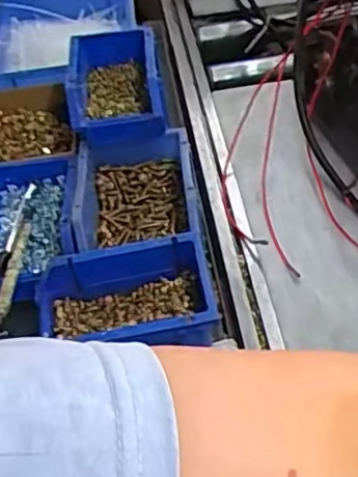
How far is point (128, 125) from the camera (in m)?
0.744
